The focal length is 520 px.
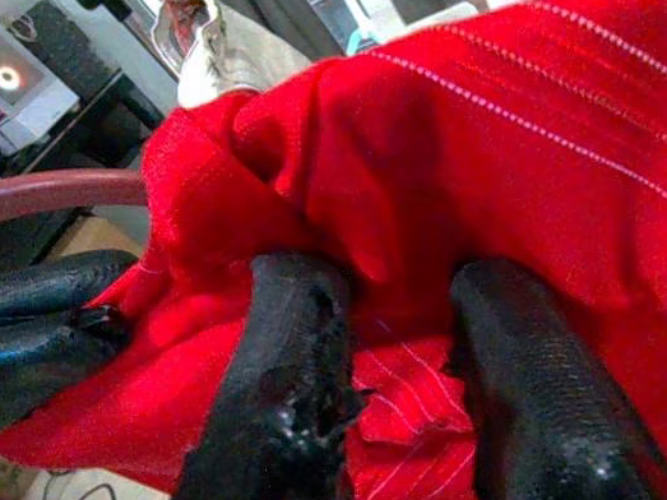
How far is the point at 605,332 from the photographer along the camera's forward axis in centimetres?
9.0

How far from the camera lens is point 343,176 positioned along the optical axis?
78mm

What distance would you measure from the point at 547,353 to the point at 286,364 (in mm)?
33

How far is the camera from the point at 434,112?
0.074m

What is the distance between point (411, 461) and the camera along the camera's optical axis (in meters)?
0.126

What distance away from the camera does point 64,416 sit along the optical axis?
0.133 metres

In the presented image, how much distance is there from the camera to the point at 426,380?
0.113m

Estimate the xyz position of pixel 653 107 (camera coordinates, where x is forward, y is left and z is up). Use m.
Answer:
(0.071, -0.047, 0.021)

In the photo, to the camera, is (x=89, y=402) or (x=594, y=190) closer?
(x=594, y=190)

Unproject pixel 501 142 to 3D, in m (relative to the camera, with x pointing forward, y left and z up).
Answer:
(0.075, -0.026, 0.016)

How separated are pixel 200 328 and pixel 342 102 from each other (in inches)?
2.48

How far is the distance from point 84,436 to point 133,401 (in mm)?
19

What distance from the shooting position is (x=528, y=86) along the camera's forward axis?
2.82 inches

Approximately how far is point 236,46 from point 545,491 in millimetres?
655

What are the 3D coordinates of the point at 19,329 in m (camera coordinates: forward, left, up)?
(0.123, 0.073, -0.019)

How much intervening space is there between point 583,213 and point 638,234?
0.011 metres

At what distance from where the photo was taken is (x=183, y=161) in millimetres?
79

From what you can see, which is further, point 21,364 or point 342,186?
point 21,364

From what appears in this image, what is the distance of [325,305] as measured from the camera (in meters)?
0.073

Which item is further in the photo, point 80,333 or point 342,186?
point 80,333
